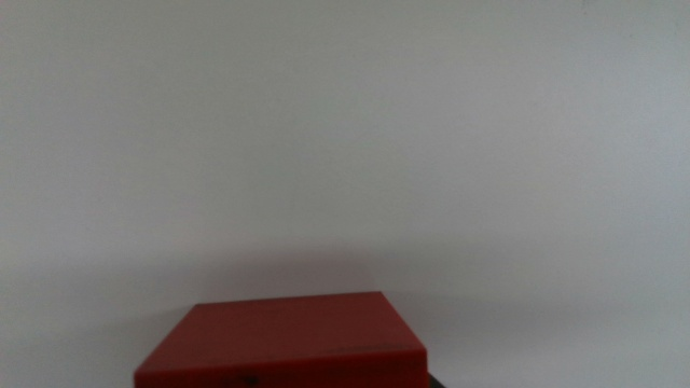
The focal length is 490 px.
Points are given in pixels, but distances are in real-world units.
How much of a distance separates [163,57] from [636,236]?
13.3 centimetres

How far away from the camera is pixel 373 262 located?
133 mm

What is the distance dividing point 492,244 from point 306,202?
0.167 feet

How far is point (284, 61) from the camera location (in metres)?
0.130

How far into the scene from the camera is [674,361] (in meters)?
0.134

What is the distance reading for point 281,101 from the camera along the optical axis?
0.429 feet

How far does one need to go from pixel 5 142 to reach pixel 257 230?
72mm

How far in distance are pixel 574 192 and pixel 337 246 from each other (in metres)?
0.064

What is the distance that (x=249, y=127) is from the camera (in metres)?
0.132

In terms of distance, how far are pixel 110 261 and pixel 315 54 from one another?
0.079m

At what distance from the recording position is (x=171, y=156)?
0.133 meters

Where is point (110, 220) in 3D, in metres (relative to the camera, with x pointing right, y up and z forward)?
(-0.065, -0.006, 0.132)

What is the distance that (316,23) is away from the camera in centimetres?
12.8

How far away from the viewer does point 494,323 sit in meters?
0.134

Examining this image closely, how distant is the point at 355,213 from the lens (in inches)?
5.18

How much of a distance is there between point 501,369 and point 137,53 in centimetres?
12.9

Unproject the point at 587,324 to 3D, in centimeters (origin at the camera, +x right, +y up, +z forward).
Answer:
(6.4, -3.5, 13.3)

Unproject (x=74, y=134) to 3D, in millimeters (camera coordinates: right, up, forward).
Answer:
(-73, 17, 130)
